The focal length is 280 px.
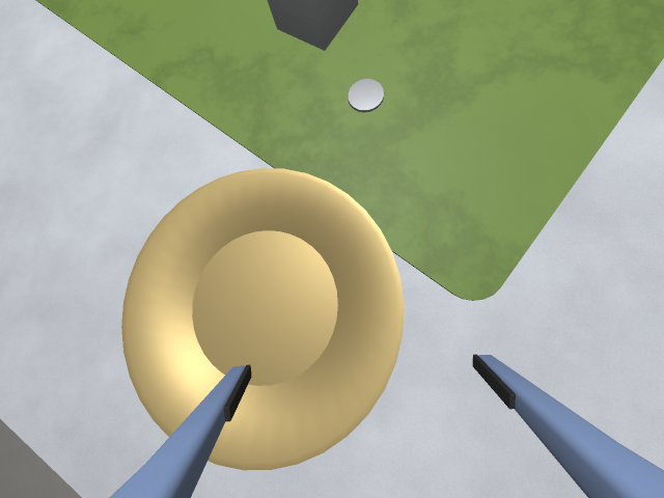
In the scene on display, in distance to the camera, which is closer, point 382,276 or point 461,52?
point 382,276

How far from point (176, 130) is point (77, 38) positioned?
132 millimetres

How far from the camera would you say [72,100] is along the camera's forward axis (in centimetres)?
21.2

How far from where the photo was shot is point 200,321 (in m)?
0.158

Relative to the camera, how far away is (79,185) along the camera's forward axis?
19.6 centimetres

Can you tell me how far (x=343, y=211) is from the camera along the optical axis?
0.486 feet

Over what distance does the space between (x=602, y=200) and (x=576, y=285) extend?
0.158 ft

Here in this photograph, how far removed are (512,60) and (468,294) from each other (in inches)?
5.57

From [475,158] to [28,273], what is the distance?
0.965ft

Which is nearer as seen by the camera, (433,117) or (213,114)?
(433,117)

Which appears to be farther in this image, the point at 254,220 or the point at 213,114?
the point at 213,114

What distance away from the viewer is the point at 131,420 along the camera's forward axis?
16.0cm

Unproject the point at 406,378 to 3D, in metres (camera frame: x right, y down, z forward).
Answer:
(0.038, 0.066, 0.144)

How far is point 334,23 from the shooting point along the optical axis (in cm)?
17.9

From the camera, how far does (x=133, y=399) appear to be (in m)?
0.162

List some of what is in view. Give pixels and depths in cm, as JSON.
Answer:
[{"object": "plate", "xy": [266, 308], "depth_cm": 15.5}, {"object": "coin", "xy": [365, 95], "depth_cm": 17.3}]

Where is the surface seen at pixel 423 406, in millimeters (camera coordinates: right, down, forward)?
(46, 79, 141)

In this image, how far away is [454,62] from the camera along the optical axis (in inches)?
6.75
